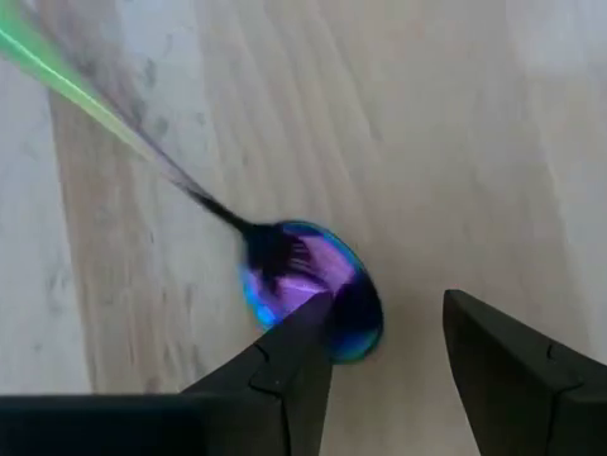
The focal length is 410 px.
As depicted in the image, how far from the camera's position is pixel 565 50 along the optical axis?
0.395 ft

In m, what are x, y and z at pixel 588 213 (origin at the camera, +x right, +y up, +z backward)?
(0.086, 0.004, -0.114)

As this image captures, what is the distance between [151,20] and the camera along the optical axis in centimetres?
13.3

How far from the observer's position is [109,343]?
0.122 meters

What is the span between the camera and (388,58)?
125 mm

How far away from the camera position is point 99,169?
128mm

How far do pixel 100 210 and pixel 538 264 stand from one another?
13.0 centimetres

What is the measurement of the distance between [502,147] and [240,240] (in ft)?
0.274

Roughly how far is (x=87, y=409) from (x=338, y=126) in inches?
4.05

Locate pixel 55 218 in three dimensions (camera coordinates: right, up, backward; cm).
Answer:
(-7.2, 0.3, -12.8)

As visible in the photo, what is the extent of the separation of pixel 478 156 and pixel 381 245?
0.132 ft

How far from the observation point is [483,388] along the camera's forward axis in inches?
3.04

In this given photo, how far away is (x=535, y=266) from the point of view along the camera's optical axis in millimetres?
113

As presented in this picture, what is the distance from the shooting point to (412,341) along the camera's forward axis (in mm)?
115

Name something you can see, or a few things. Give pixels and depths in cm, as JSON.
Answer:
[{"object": "green handle", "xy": [56, 72], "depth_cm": 13.3}]
